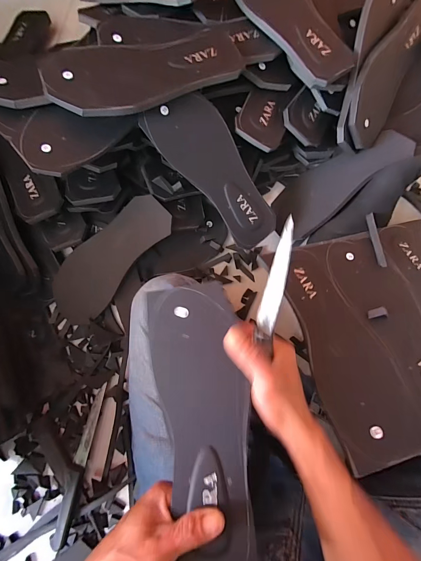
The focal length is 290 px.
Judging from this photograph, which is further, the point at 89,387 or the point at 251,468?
the point at 89,387

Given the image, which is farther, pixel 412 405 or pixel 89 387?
pixel 89 387

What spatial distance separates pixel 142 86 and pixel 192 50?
0.304ft

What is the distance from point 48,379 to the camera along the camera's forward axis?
496mm

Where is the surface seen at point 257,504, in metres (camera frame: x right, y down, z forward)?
(0.056, 0.265, 0.339)

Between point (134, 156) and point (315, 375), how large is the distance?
1.386 ft

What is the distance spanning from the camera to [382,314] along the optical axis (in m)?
0.35

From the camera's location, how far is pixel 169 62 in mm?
375

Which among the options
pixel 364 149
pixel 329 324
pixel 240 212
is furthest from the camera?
pixel 364 149

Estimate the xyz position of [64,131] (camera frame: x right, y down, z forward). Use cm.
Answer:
(-18.6, -19.0, 36.3)

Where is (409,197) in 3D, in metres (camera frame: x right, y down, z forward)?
(0.348, -0.146, 0.500)

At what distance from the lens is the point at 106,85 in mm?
351

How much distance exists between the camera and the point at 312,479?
27.3cm

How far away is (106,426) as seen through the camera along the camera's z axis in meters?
0.50

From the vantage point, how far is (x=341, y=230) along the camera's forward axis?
0.45 meters

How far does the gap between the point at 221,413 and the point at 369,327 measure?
210mm

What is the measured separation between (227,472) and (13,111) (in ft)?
1.59

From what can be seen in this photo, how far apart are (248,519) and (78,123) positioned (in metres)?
0.47

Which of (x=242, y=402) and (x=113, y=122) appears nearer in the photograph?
(x=242, y=402)

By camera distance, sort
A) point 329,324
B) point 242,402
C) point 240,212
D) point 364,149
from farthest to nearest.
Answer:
point 364,149, point 240,212, point 329,324, point 242,402

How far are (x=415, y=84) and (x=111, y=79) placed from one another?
0.52 m

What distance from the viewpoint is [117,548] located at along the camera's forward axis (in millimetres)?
241

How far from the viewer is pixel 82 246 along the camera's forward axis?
1.571 feet
